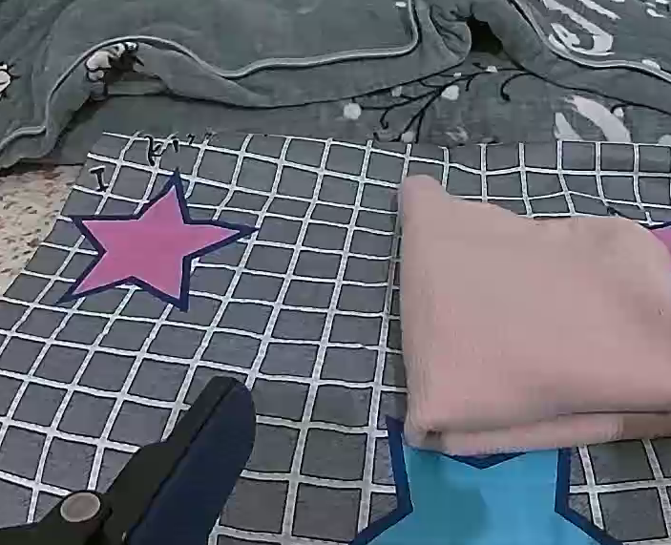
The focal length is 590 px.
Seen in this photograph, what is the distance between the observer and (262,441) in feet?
1.145

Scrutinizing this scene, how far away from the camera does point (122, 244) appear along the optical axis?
0.522m

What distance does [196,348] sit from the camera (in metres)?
0.415

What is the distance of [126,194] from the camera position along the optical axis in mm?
572

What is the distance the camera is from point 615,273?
0.385 metres

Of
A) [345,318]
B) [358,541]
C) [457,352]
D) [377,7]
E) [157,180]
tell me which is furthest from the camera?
[377,7]

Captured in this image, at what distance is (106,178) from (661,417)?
1.785ft

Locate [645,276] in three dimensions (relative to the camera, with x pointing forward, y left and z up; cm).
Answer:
(37.5, -21.7, -0.5)

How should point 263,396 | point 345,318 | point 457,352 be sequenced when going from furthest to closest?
point 345,318
point 263,396
point 457,352

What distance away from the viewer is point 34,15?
0.707m

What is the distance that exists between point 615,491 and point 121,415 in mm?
307

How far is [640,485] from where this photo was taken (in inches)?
11.55

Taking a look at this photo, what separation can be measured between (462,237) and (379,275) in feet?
0.292

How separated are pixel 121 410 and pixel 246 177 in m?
0.295

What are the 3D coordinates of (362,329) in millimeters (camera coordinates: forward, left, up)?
(432, -19, -42)

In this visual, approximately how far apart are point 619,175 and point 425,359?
1.245 feet

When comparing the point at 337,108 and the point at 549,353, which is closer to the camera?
the point at 549,353

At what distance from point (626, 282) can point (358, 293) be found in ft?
0.677

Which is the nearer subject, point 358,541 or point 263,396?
point 358,541

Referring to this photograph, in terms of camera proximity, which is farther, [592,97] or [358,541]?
[592,97]

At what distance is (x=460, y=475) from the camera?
1.044ft

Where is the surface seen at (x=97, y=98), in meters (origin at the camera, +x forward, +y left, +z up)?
(0.645, 0.294, 0.196)

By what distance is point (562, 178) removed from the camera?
1.905ft
